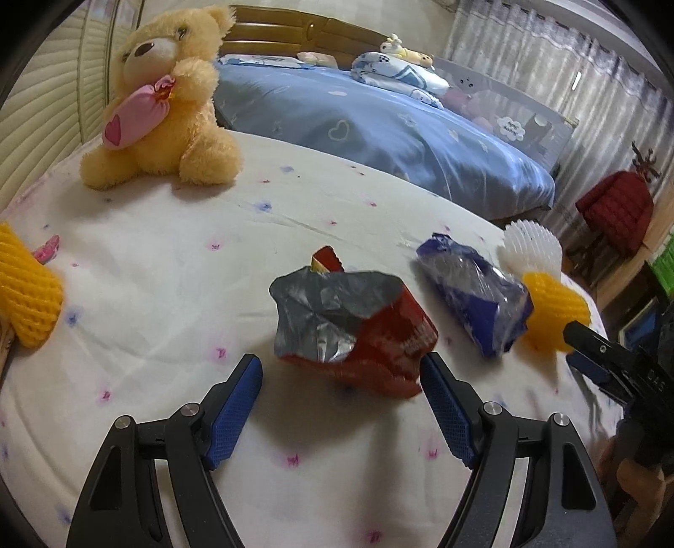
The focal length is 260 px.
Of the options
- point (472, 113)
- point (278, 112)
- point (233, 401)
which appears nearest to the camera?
point (233, 401)

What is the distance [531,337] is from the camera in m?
0.183

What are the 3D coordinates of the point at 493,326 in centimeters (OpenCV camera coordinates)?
(9.5, 2.3, 14.0)

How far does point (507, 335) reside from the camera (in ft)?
0.472

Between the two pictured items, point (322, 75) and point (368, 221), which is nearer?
point (368, 221)

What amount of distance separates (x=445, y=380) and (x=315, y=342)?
5.2 cm

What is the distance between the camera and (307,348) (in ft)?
0.292

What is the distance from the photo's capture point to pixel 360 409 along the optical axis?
0.123m

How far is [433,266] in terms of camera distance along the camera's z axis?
0.183 metres

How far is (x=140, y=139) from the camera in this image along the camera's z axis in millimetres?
161

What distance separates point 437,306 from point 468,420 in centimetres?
12.1

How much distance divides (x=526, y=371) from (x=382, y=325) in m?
0.162

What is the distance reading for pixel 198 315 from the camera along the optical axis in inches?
5.18

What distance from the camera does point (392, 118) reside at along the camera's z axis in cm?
37.9

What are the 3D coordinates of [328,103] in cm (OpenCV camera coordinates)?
(-2.1, -32.0, 36.4)

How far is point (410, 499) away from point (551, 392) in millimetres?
157

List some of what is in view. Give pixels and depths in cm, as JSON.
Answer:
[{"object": "flowered bed sheet", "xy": [168, 274], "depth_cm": 14.2}, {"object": "blue wrapper", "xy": [476, 290], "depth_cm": 15.3}, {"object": "yellow teddy bear", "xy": [164, 105], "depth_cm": 14.2}]

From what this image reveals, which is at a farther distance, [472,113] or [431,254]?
[472,113]
